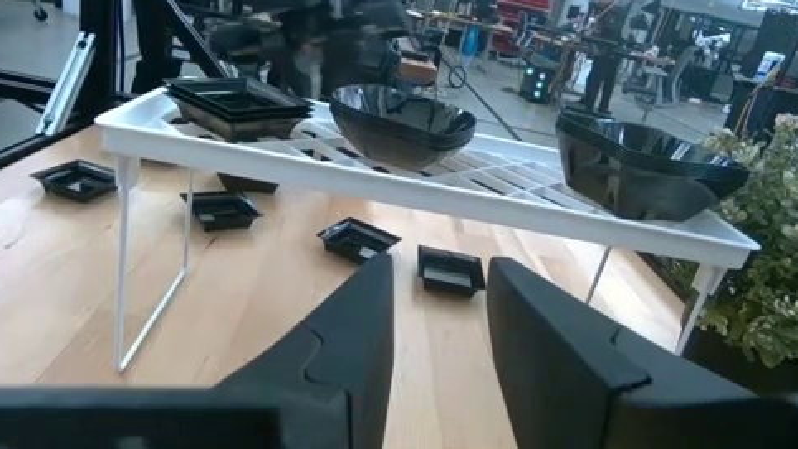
Operator: find the forward offset of the tray near 353,239 from the fingertips along the approach axis
Tell me briefly.
Robot: Approximately 37.4 cm.
Operator: What lateral offset do the fingertips have to make up to be aligned with the tray near 353,239? Tell me briefly.
Robot: Maybe 4.6 cm left.
